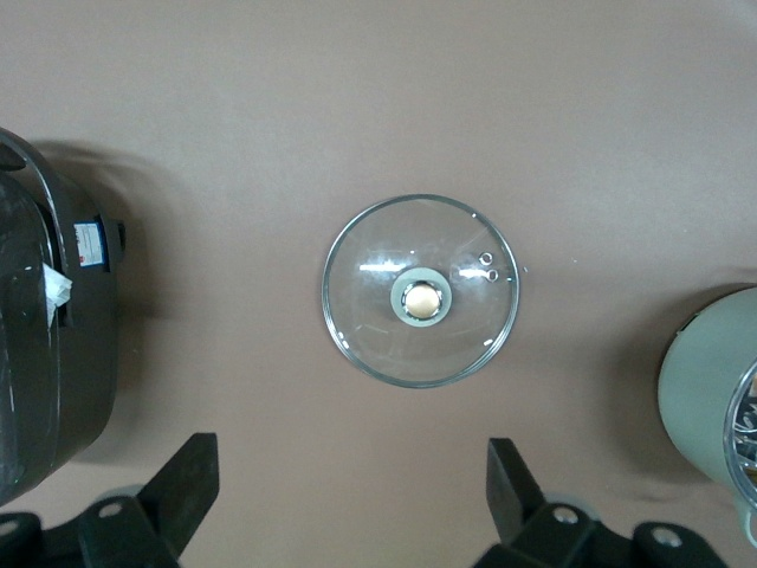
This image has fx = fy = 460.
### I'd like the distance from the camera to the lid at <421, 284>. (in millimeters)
About 510 mm from the camera.

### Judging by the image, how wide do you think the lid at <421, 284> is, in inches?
I'd say 9.5 in.

